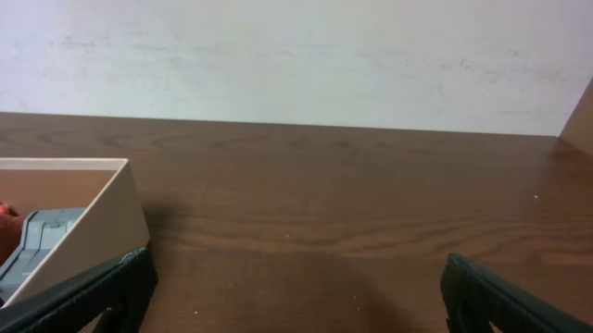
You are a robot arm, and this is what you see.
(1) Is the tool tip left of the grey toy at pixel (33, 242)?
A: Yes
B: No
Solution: B
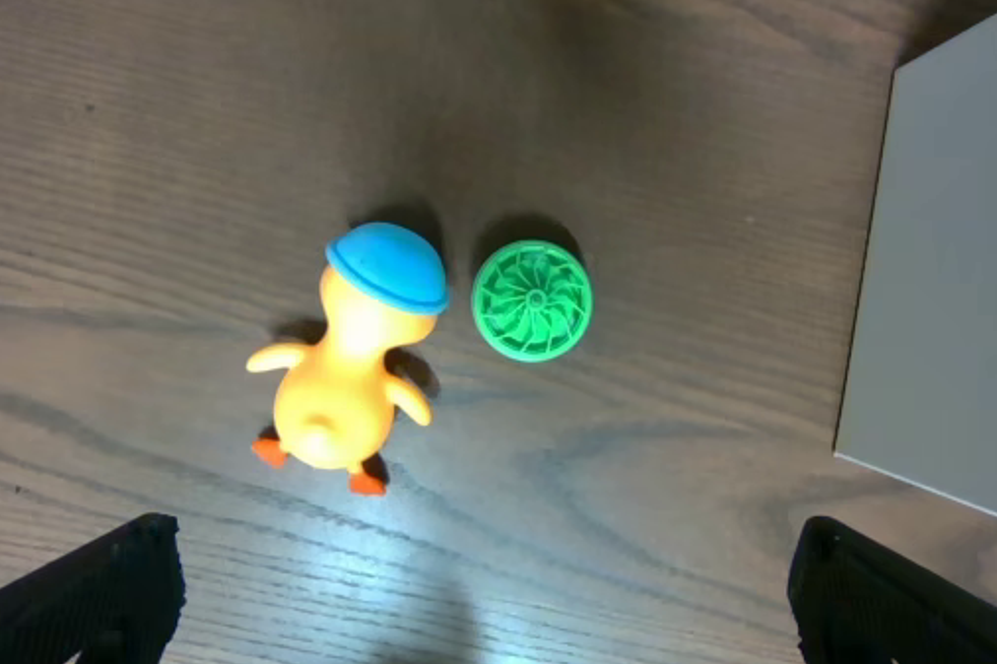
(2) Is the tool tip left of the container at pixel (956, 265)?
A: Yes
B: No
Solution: A
